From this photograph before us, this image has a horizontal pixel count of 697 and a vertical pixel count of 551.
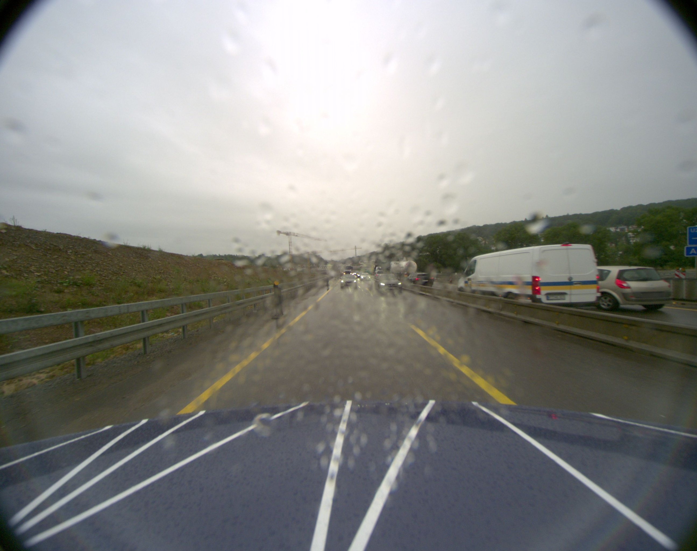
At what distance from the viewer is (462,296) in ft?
36.7

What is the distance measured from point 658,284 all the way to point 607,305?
9.53 ft

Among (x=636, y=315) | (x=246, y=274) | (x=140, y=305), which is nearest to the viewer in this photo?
(x=636, y=315)

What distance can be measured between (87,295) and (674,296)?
2070 cm

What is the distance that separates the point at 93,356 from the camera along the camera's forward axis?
13.2 ft

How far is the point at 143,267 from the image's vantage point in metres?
15.2

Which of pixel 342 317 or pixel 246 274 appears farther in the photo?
pixel 246 274

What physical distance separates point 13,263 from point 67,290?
1968mm

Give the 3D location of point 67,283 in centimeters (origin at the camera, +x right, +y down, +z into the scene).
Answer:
(-1117, 22, 968)

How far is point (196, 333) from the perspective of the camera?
8486 mm

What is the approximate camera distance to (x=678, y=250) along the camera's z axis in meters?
12.0

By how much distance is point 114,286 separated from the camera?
451 inches

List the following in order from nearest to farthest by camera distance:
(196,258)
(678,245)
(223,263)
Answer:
(678,245), (196,258), (223,263)

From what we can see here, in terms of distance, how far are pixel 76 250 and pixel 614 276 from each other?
863 inches

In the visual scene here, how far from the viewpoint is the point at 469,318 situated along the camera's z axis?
8633 millimetres

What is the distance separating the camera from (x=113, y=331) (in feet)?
27.7

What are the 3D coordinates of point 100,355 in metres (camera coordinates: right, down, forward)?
(-4.17, 1.28, 4.08)

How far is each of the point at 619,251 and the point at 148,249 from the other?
25.0m

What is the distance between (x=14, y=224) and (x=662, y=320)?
24790 mm

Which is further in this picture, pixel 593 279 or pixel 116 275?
pixel 116 275

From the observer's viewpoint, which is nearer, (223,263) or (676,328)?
(676,328)

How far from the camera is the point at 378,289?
2103 cm

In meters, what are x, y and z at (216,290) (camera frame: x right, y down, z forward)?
(-9.79, 0.92, 17.93)
